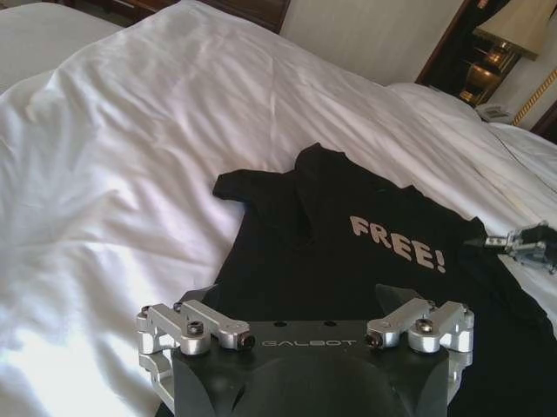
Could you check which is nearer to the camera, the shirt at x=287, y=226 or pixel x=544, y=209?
shirt at x=287, y=226
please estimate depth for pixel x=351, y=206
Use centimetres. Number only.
58.6
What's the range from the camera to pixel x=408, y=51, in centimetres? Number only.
345.0
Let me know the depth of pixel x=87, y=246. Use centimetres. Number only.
32.6
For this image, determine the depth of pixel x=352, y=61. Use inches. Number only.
137.0
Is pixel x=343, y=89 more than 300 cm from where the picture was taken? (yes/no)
no
